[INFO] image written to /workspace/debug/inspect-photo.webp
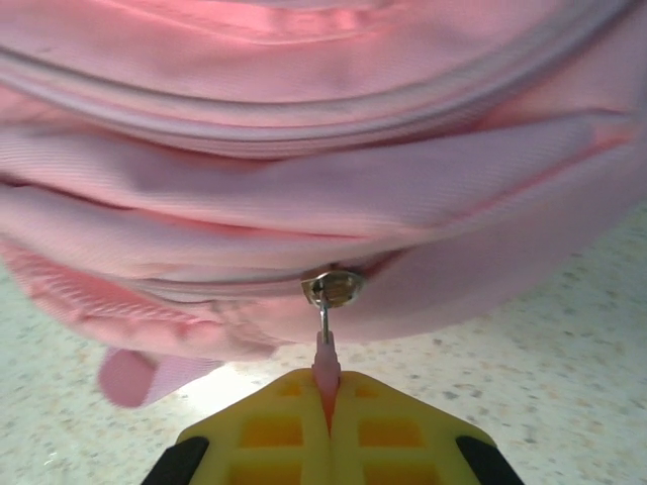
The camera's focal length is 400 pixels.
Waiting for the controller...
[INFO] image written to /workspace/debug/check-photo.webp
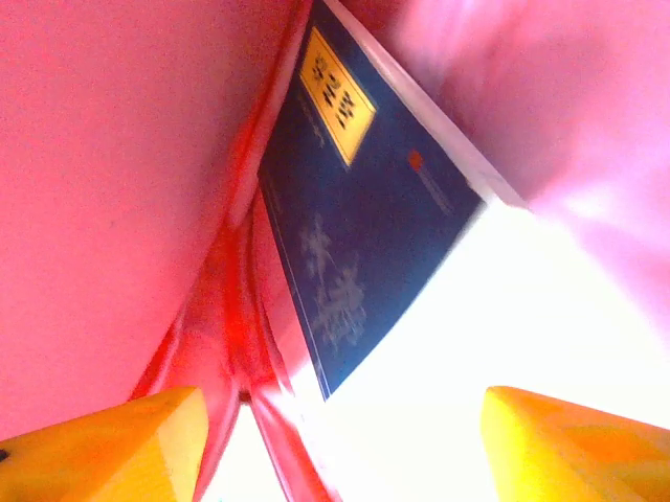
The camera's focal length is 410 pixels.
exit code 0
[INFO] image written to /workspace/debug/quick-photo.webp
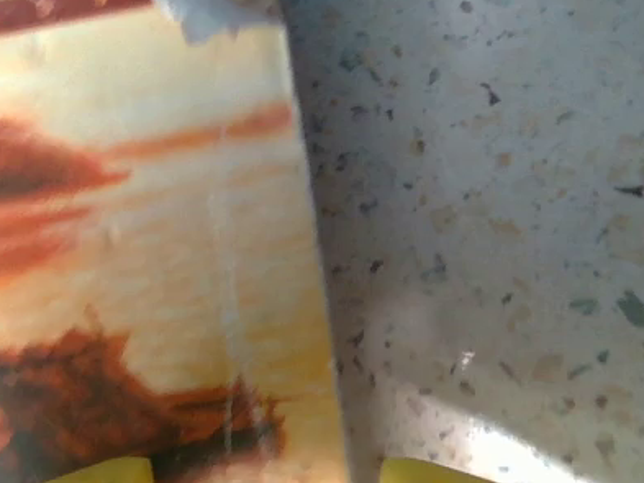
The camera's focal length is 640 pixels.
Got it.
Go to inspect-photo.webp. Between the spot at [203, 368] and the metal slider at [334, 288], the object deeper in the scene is the spot at [203, 368].
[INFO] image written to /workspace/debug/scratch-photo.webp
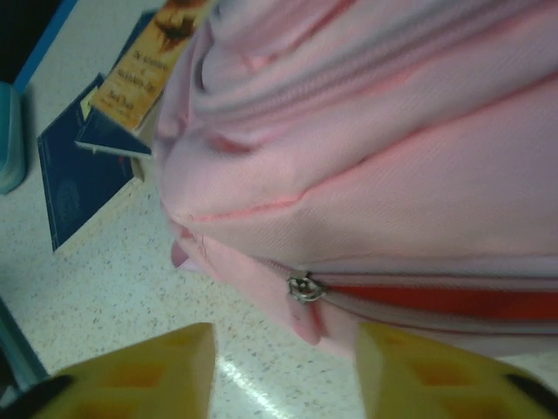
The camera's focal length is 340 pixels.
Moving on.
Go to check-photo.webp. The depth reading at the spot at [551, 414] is 0.075 metres.
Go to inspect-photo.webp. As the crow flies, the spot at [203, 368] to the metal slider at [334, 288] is 0.103 metres.
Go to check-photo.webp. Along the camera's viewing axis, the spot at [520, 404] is 0.079 metres out.
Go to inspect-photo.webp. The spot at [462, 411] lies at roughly 0.152 metres from the camera.
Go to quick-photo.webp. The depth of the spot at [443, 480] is 0.082 metres.
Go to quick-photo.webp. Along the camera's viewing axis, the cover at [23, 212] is 0.080 metres out.
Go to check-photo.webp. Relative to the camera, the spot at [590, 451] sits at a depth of 0.068 metres.
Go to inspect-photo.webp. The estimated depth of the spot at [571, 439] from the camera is 0.143 metres.
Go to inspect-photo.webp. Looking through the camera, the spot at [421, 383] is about 0.157 metres away.
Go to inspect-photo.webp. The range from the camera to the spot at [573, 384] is 0.143 metres.
